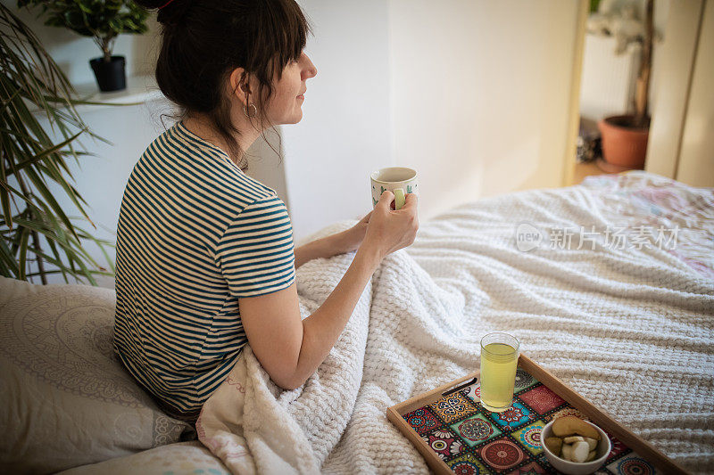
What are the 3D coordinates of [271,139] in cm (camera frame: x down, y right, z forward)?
(-36, -31, 207)

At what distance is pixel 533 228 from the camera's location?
175cm

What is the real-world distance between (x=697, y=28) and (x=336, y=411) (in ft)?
9.29

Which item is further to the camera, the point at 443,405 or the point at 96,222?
the point at 96,222

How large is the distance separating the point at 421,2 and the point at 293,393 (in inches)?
82.5

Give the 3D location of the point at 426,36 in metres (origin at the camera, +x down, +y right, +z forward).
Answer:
(-0.94, 0.32, 2.65)

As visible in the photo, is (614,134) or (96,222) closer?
(96,222)

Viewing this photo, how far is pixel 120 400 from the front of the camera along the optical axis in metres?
1.00

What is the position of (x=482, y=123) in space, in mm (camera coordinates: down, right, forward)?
(-604, 663, 2998)

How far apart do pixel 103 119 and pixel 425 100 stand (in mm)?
1447

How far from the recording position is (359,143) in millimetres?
2352

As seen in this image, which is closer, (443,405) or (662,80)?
(443,405)

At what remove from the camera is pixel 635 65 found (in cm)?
368

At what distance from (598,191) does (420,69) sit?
1.11 meters

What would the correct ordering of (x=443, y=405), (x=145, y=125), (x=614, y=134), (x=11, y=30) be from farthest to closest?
(x=614, y=134) → (x=145, y=125) → (x=11, y=30) → (x=443, y=405)

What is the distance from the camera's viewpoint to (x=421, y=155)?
2.84 metres

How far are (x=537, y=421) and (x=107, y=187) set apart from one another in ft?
5.99

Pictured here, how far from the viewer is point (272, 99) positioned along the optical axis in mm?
1054

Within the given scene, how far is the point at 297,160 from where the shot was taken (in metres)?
2.16

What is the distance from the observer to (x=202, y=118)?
1029mm

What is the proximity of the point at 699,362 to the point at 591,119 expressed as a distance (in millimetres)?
3399

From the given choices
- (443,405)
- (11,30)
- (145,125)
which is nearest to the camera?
(443,405)

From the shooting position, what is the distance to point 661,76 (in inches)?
119
